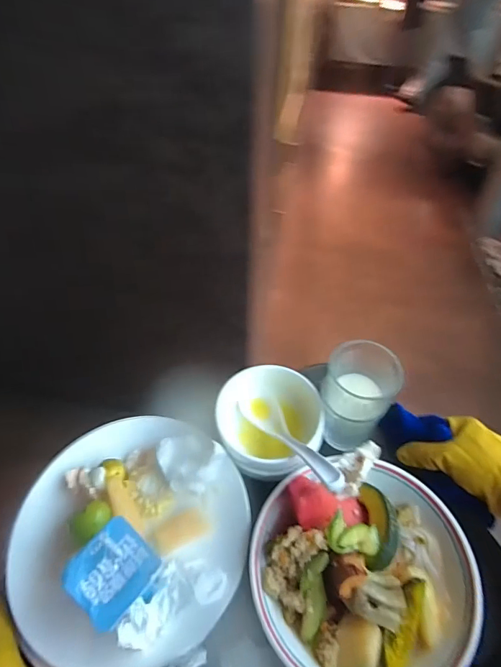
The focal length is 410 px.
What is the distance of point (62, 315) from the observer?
0.782m

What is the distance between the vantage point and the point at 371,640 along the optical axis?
329 mm

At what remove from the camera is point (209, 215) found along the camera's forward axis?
34.07 inches

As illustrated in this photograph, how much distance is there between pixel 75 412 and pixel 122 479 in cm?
47.5

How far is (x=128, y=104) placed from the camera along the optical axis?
782 millimetres

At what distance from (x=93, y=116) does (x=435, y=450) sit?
31.39 inches

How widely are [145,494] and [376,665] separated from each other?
0.242 m

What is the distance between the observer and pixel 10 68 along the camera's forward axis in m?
0.658

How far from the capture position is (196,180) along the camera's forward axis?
83.7 centimetres

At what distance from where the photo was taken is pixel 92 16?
2.306 feet

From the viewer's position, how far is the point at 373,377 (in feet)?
1.418

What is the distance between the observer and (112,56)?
74.4 cm

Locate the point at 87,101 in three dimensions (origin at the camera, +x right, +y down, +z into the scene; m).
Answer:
(-0.300, -0.428, 0.749)

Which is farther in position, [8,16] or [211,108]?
[211,108]

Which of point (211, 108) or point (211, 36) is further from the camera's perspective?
point (211, 108)

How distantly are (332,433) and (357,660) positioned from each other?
207 millimetres

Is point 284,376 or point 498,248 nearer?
point 284,376

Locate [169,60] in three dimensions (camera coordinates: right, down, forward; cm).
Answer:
(-14.9, -50.4, 74.8)

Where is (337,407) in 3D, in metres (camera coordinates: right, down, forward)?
(0.090, 0.076, 0.418)

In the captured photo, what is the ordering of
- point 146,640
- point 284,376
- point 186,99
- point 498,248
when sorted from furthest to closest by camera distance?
point 498,248, point 186,99, point 284,376, point 146,640

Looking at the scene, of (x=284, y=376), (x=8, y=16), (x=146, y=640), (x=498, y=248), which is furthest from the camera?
(x=498, y=248)

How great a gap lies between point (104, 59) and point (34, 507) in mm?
756

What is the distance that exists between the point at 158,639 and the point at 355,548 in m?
0.182
